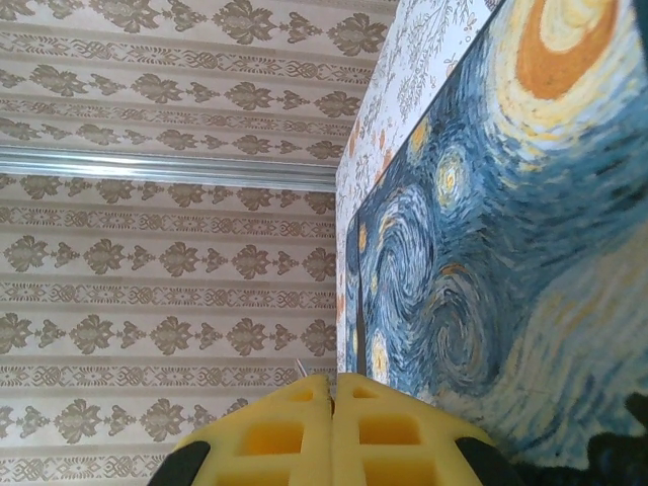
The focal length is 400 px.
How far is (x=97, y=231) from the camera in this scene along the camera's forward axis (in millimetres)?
742

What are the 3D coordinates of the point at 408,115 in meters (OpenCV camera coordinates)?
(0.071, -0.111, 0.346)

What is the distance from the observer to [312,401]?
0.253ft

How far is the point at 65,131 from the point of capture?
2.245 feet

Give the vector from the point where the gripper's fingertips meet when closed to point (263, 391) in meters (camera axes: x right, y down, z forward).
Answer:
(-0.115, 0.231, 0.614)

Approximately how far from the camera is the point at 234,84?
57.1 centimetres

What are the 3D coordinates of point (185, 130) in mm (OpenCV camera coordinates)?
(-246, -196, 685)

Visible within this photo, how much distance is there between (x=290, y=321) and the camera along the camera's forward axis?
74.8 cm

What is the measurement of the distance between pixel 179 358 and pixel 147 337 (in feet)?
0.230

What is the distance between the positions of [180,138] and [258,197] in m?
0.185

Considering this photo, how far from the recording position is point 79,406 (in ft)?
2.166

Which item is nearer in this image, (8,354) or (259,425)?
(259,425)

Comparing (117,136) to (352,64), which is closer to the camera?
(352,64)

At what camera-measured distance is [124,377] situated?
0.683 m

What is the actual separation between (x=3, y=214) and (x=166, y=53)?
0.487m

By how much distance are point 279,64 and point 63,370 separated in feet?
2.030

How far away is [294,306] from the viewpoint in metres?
0.757

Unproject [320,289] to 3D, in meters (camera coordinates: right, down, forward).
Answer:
(-0.013, 0.090, 0.772)

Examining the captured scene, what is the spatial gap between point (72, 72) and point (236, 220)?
355 mm

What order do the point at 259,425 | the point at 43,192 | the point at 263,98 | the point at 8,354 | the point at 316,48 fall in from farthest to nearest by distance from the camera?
the point at 43,192 → the point at 8,354 → the point at 263,98 → the point at 316,48 → the point at 259,425

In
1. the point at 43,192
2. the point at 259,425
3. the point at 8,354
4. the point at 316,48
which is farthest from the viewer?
the point at 43,192

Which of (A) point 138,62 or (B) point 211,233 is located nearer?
(A) point 138,62

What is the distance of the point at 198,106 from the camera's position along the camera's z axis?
621 millimetres

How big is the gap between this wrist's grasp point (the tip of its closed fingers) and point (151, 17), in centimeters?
51.4

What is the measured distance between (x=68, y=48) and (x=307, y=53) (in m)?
0.307

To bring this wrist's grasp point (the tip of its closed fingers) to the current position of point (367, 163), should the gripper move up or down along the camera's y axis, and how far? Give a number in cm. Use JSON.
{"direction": "up", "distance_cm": 13.5}

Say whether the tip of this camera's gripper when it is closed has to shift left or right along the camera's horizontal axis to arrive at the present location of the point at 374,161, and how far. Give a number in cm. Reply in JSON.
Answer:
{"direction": "right", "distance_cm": 5.4}
